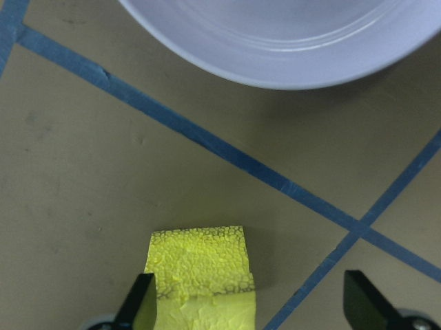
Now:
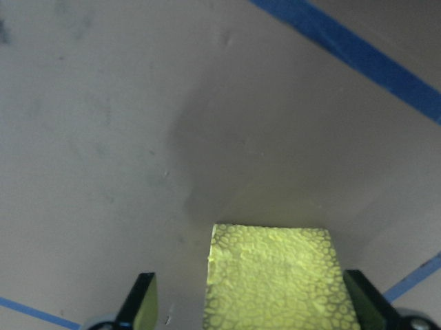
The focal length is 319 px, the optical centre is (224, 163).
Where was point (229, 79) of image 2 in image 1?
[144, 164]
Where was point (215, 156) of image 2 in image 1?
[136, 215]
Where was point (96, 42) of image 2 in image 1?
[53, 140]
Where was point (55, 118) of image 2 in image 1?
[16, 190]
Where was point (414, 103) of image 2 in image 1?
[264, 179]
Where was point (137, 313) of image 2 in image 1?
on the gripper
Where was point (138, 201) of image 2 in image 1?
[77, 251]
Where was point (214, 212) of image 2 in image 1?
[137, 258]
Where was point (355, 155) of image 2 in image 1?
[233, 212]
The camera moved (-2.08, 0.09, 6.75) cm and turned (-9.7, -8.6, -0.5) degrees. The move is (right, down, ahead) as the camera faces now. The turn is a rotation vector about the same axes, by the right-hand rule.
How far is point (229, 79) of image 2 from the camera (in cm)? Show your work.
Same point in image 1: (144, 164)
Lens distortion: small
Corrected for the turn = (144, 164) rotated by (9.7, 8.6, 0.5) degrees = (193, 110)
Shift in x = 193 - 229 = -36 px
Pixels from centre = 193 - 224 = -31 px
Depth = (focal length * move right - pixels from centre * move ahead) / shift = (319 * (-2.08) - (-31) * 6.75) / (-36) = (-663.52 - (-209.25)) / (-36) = -454.27 / (-36) = 12.6 cm
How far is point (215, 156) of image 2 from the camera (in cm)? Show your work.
Same point in image 1: (136, 215)
Lens distortion: small
Corrected for the turn = (136, 215) rotated by (9.7, 8.6, 0.5) degrees = (187, 159)
Shift in x = 187 - 215 = -28 px
Pixels from centre = 187 - 224 = -37 px
Depth = (focal length * move right - pixels from centre * move ahead) / shift = (319 * (-2.08) - (-37) * 6.75) / (-28) = (-663.52 - (-249.75)) / (-28) = -413.77 / (-28) = 14.8 cm
